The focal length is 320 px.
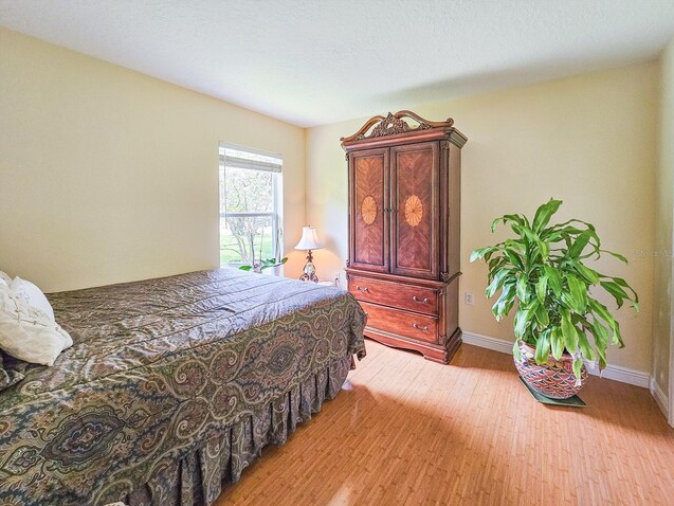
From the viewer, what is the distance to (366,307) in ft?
10.4

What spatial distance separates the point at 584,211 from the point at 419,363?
1798mm

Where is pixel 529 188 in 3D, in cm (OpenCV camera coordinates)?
(165, -55, 270)

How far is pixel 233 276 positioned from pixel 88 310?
107 cm

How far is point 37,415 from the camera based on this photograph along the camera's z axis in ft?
2.98

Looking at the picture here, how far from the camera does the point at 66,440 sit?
3.06 feet

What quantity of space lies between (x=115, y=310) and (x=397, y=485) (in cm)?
172

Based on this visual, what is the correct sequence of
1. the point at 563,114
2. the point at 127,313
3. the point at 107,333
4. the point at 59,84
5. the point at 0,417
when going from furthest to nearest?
the point at 563,114
the point at 59,84
the point at 127,313
the point at 107,333
the point at 0,417

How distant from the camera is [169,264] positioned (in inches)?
109

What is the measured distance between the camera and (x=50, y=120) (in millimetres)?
2050

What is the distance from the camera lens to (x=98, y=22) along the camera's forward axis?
72.1 inches

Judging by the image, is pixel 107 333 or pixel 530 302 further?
pixel 530 302

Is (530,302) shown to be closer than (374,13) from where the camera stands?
No

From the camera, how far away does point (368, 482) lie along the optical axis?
1505 mm

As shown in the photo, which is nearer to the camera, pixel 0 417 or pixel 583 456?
pixel 0 417

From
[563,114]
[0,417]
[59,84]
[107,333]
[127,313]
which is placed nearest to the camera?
[0,417]

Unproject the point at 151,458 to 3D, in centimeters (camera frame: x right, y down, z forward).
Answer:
(-66, 74, 113)

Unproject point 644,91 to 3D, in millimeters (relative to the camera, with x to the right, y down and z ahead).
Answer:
(2192, -1149, 2244)

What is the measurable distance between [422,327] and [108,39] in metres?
3.09

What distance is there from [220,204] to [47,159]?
134 centimetres

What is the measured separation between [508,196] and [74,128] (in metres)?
3.39

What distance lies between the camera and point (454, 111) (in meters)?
3.03

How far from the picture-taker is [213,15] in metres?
1.75
